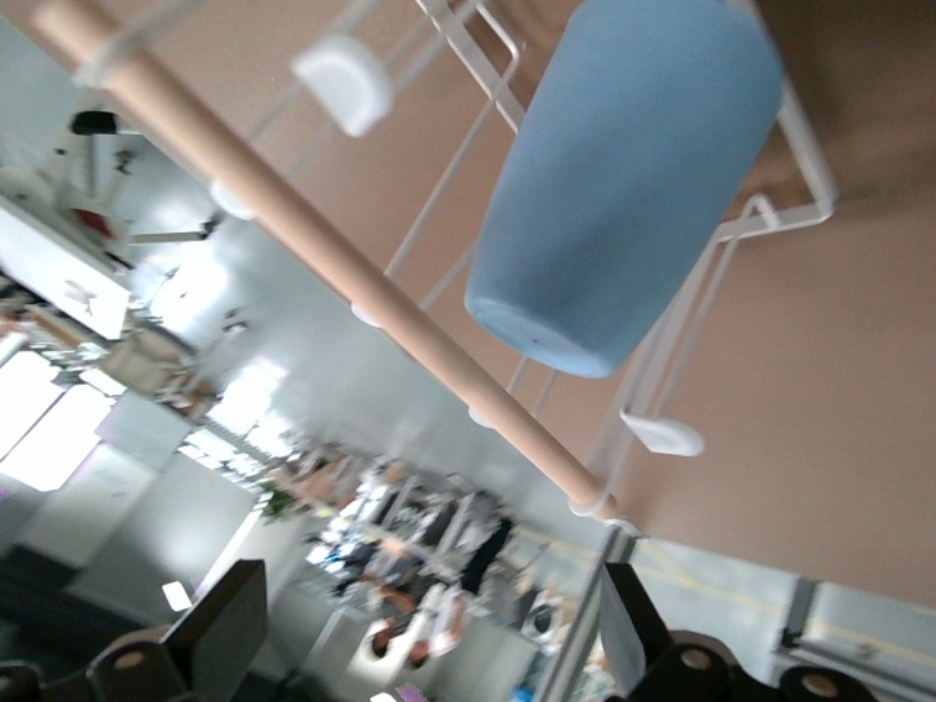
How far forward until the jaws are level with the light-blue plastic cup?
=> 0.4 inches
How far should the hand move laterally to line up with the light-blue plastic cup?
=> Right 2.1 inches
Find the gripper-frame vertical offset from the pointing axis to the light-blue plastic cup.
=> Up 4.5 inches
